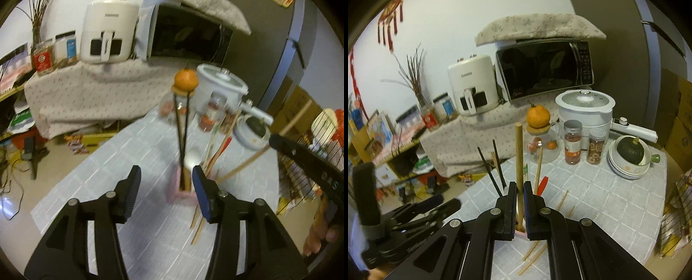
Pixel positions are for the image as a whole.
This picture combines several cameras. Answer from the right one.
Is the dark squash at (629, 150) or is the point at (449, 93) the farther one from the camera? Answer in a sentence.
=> Checking the dark squash at (629, 150) against the point at (449, 93), the farther from the camera turns out to be the point at (449, 93).
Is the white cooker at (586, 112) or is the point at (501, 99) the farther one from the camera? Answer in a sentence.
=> Checking the white cooker at (586, 112) against the point at (501, 99), the farther from the camera turns out to be the point at (501, 99).
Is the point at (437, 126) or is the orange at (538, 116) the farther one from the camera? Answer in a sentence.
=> Checking the point at (437, 126) against the orange at (538, 116), the farther from the camera turns out to be the point at (437, 126).
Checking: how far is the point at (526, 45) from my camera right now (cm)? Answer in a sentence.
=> The camera is separated from the point at (526, 45) by 41.4 cm.
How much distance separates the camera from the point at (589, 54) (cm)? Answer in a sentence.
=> The distance between the lens and the point at (589, 54) is 45.4 cm.
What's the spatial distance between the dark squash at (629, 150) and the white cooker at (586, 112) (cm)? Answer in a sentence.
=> As the crow flies, the dark squash at (629, 150) to the white cooker at (586, 112) is 18.4 cm.
